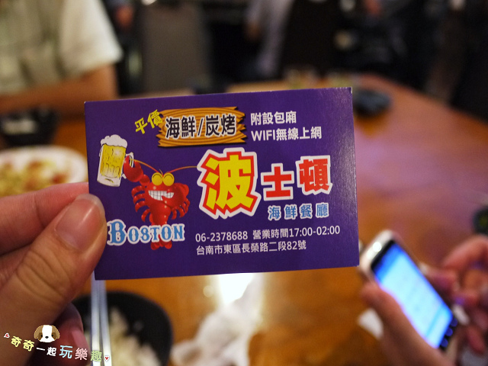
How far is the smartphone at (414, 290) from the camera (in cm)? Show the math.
Edges: (370, 243), (453, 333)
True span across the line of sight ~ 12.5 cm
Span in pixels = sqrt((453 - 370)**2 + (333 - 243)**2) = 122 px
Focal length ~ 400 px
Depth = focal length * true span / span in pixels = 400 * 12.5 / 122 = 41.0 cm
